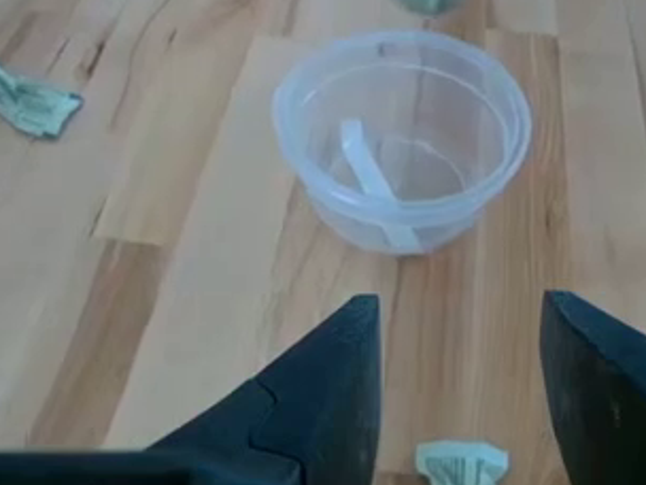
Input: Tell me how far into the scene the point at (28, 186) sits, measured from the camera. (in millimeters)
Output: About 335 millimeters.
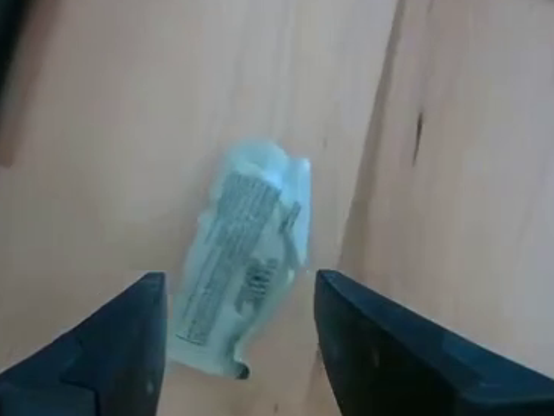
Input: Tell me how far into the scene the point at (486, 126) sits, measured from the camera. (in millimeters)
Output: About 137 millimeters.
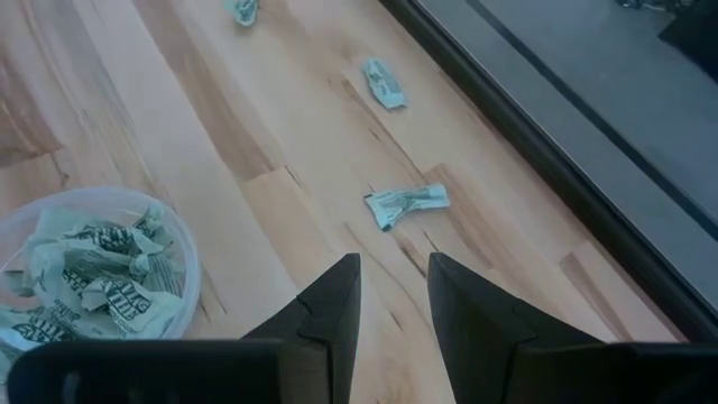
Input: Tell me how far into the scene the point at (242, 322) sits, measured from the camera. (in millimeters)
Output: About 222 millimeters.
